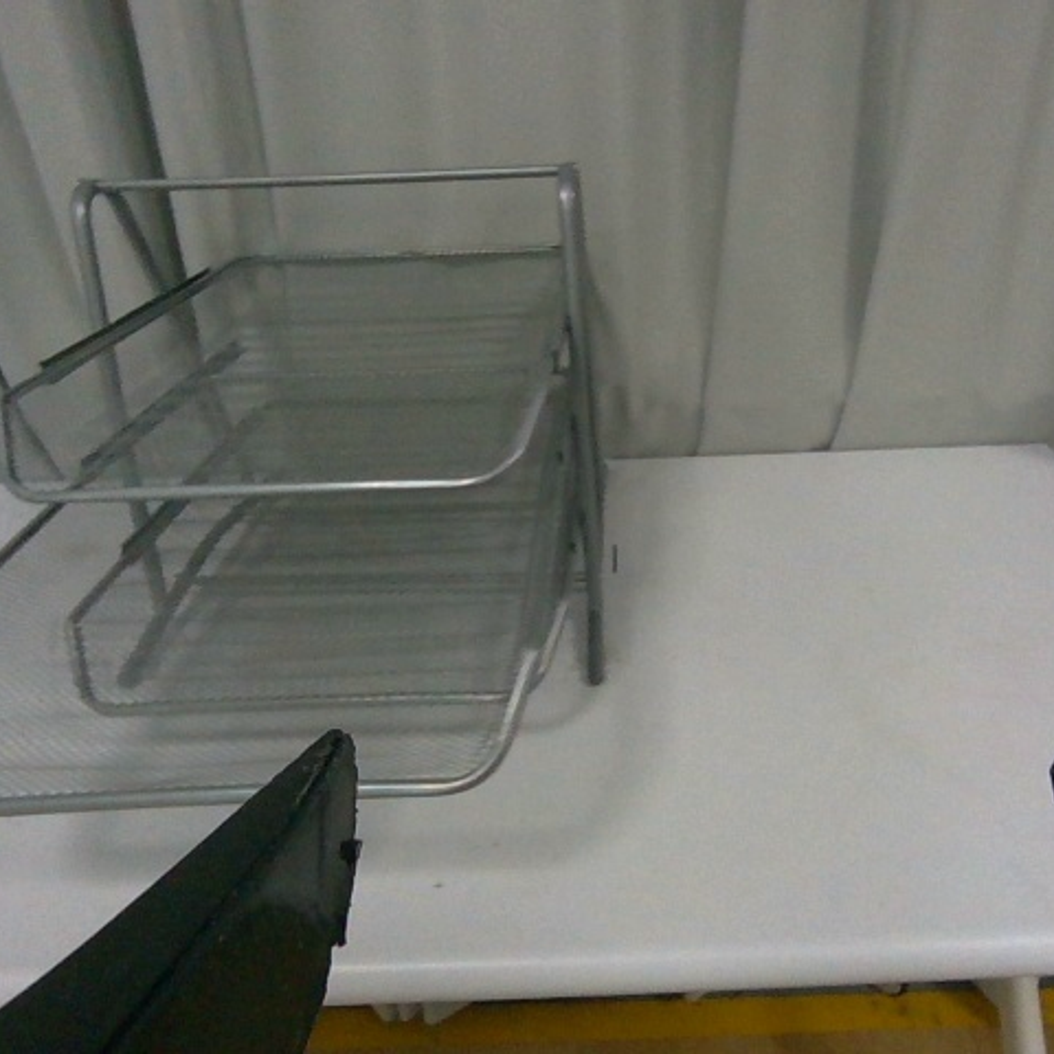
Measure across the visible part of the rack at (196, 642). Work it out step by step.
Real size: about 27.1 cm
Edge pixels: (30, 499), (600, 480)
Size in pixels = sqrt((600 - 30)^2 + (499 - 480)^2) = 570 px
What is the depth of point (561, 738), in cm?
47.8
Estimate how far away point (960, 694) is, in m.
0.497
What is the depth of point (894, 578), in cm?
59.9
